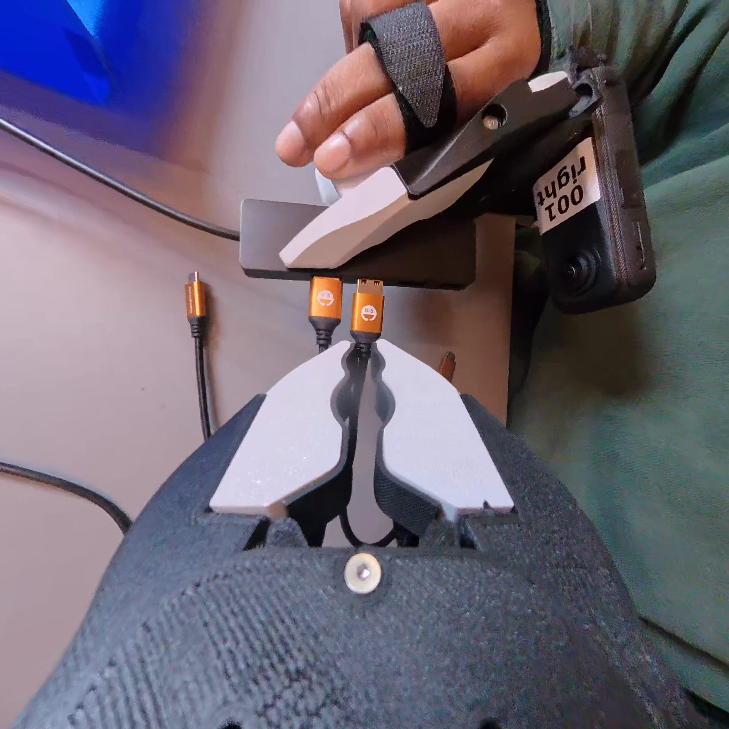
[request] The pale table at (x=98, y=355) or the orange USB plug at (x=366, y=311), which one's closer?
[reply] orange USB plug
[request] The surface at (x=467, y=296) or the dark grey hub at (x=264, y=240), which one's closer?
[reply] dark grey hub at (x=264, y=240)
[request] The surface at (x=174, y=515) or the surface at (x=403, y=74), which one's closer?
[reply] surface at (x=174, y=515)
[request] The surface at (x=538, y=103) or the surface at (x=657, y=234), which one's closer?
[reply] surface at (x=538, y=103)
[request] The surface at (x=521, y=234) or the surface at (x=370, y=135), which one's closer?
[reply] surface at (x=370, y=135)
